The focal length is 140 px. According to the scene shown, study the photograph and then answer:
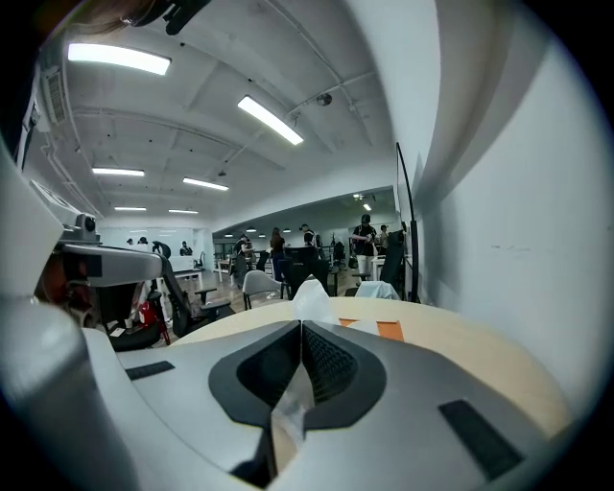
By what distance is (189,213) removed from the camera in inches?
200.48

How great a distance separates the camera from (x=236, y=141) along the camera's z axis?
254.6cm

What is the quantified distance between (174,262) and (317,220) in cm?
446.6

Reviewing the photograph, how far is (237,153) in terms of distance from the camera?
2.392 metres

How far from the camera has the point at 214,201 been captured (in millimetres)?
5921

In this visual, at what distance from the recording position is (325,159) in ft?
10.395

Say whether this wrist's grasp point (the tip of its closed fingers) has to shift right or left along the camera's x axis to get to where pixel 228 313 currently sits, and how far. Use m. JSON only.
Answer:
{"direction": "left", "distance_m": 0.750}

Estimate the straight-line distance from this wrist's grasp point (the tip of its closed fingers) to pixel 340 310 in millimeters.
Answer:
560

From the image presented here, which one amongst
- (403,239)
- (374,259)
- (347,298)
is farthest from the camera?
(374,259)

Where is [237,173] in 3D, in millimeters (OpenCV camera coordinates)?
(-2088, -2311, 3979)

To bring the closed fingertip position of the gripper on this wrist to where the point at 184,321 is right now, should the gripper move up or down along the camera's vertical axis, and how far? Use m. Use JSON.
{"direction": "down", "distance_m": 0.501}

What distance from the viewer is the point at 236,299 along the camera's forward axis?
119.97 inches

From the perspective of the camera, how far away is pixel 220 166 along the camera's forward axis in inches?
139.35

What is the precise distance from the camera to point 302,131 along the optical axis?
245.7 cm

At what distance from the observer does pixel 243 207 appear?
4952 mm

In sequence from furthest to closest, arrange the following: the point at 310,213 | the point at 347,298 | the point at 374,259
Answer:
the point at 310,213
the point at 374,259
the point at 347,298

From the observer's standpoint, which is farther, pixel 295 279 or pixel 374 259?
pixel 374 259

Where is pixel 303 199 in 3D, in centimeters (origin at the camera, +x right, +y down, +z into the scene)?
(-2.4, -121.3, 359.9)

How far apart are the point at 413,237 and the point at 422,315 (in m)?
0.489

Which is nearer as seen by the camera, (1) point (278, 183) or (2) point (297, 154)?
(2) point (297, 154)

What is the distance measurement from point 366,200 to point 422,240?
129.03 inches

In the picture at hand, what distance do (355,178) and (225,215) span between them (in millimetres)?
5283

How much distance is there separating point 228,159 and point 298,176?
6.492ft

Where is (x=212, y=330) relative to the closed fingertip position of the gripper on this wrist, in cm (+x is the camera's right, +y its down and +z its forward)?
(-33.0, 25.2, 32.8)

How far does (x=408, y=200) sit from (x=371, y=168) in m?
2.354

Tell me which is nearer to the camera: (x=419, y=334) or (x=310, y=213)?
(x=419, y=334)

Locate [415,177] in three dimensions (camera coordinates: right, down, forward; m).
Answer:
(0.977, -0.609, 1.012)
